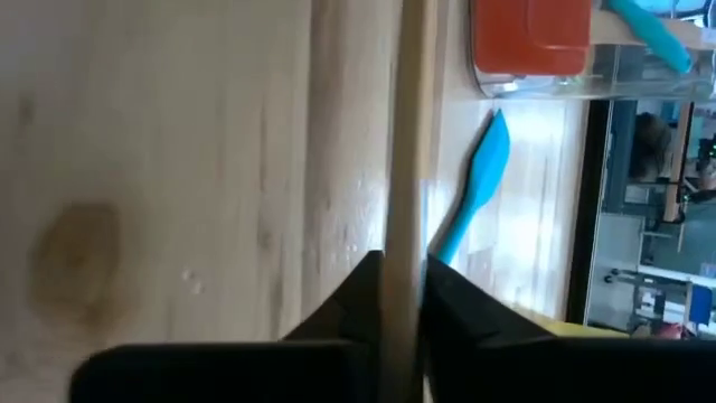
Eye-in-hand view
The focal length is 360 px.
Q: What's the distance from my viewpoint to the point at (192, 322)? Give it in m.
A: 0.100m
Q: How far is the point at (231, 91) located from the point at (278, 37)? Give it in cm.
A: 2.3cm
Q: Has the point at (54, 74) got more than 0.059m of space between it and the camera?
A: yes
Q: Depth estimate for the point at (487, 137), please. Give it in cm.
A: 21.5cm
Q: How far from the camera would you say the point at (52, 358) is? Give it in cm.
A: 7.9cm
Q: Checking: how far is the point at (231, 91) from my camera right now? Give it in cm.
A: 10.1cm
